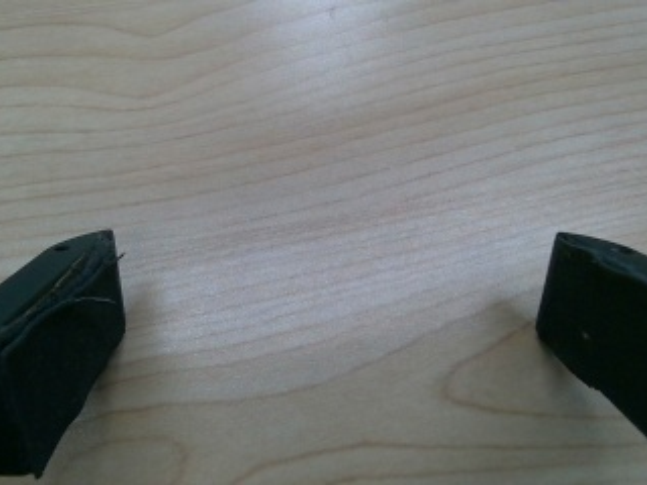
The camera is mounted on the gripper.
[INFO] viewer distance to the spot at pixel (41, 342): 2.4 inches.
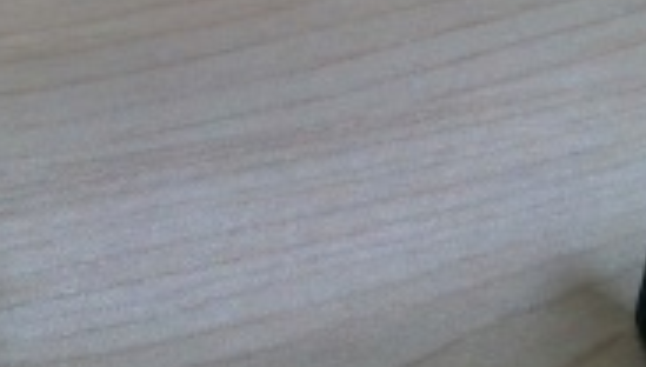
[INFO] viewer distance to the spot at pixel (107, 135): 4.1 inches.
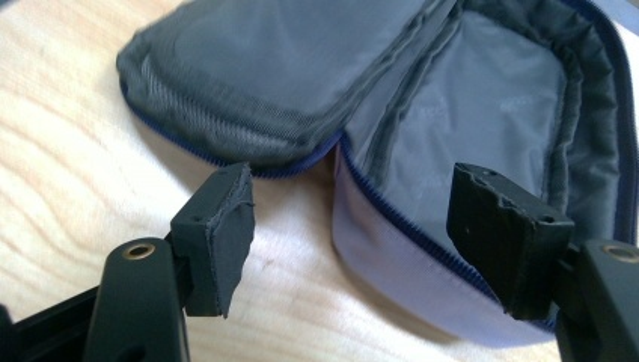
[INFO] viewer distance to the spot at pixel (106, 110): 5.3 inches.
